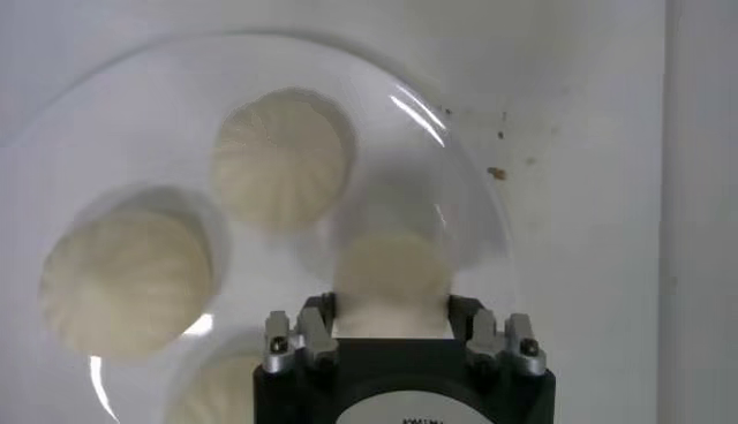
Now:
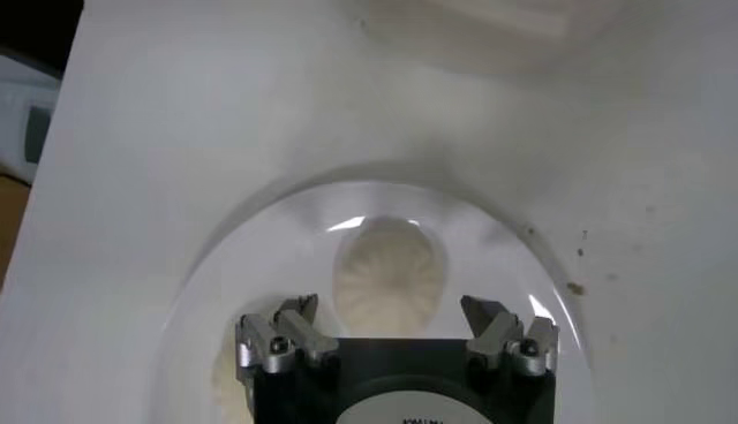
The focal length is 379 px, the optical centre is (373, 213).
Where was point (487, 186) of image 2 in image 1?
[398, 61]
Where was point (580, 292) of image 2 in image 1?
[502, 176]
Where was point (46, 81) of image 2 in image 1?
out of view
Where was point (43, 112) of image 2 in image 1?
out of view
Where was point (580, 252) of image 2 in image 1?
[500, 135]
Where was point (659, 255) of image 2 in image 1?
[577, 138]
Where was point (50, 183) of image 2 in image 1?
out of view
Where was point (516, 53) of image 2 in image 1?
out of view
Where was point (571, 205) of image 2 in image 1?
[490, 85]
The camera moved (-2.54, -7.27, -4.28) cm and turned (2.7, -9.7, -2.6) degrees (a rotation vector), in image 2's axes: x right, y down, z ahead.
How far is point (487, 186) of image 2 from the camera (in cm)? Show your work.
Same point in image 1: (398, 61)
Lens distortion: small
With the camera's turn undone = (398, 61) rotated by (-2.7, 9.7, 2.6) degrees = (469, 80)
Shift in y = 80 - 186 = -106 px
Pixels from centre = 80 - 213 = -133 px
Depth = (focal length * move down - pixels from centre * move ahead) / shift = (379 * (-7.27) - (-133) * (-4.28)) / (-106) = (-2755.33 - 569.24) / (-106) = -3324.57 / (-106) = 31.4 cm
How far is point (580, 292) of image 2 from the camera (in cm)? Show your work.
Same point in image 1: (502, 176)
Lens distortion: small
With the camera's turn undone = (502, 176) rotated by (-2.7, 9.7, 2.6) degrees = (579, 200)
Shift in y = 200 - 292 = -92 px
Pixels from centre = 200 - 213 = -13 px
Depth = (focal length * move down - pixels from centre * move ahead) / shift = (379 * (-7.27) - (-13) * (-4.28)) / (-92) = (-2755.33 - 55.64) / (-92) = -2810.97 / (-92) = 30.6 cm
